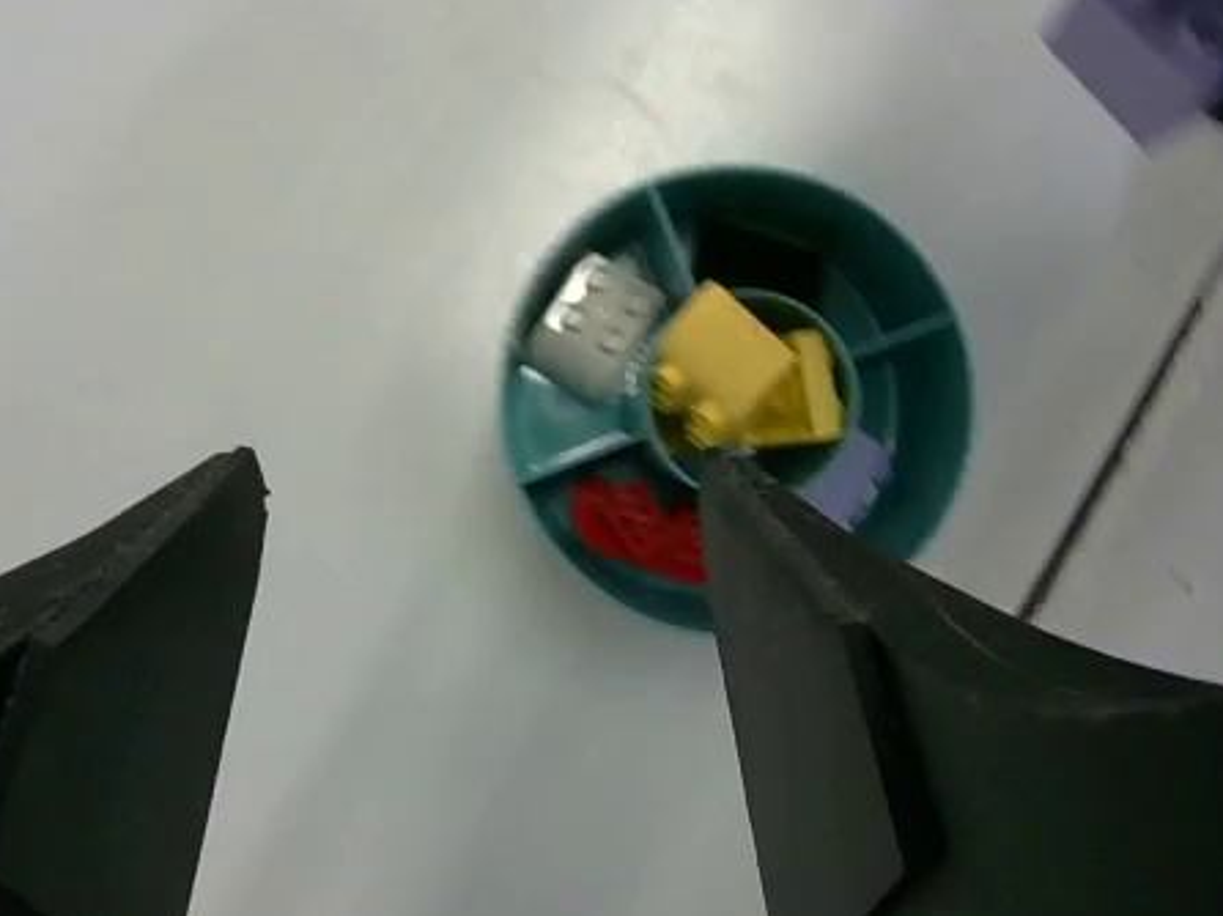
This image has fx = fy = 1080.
the lilac lego near (1158, 31) range from camera: 196 millimeters
object width the yellow lego near (719, 360): 33 millimeters
distance the yellow lego near (719, 360) to the lilac lego near (1158, 31): 136 millimeters
